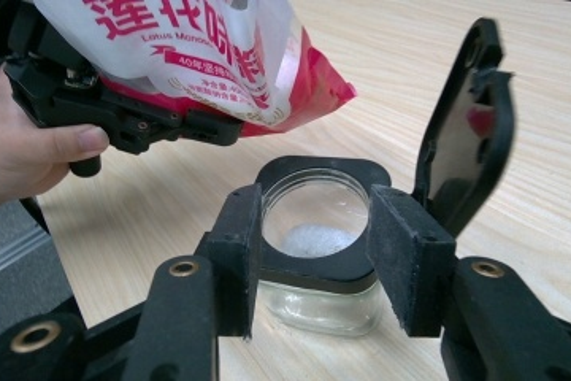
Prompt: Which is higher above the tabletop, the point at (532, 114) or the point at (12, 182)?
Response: the point at (12, 182)

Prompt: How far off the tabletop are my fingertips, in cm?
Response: roughly 13.1 centimeters

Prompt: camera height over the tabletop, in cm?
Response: roughly 22.0 centimeters

